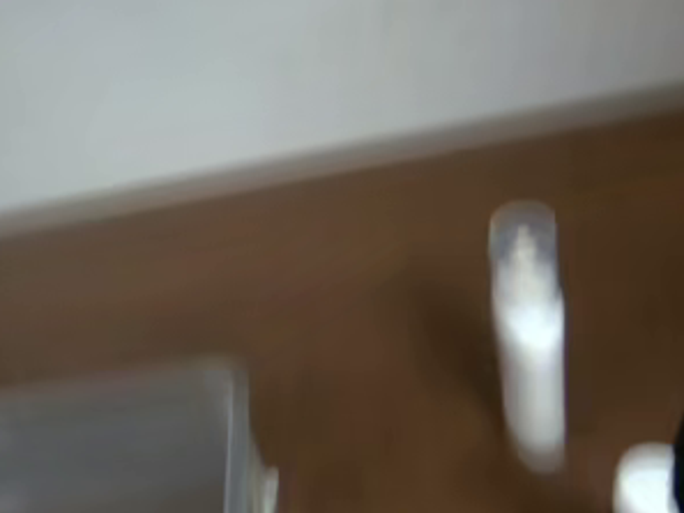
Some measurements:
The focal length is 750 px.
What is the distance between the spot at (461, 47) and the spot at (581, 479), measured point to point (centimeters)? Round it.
Best guess: 35 cm.
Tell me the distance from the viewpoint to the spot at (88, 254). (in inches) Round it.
It's about 25 in away.
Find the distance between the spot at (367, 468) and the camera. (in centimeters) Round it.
Roughly 44 cm from the viewpoint.
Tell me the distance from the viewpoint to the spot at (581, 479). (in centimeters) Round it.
41 cm, roughly.
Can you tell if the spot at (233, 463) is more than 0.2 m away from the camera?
Yes.
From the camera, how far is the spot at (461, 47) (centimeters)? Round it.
It's 62 cm away.
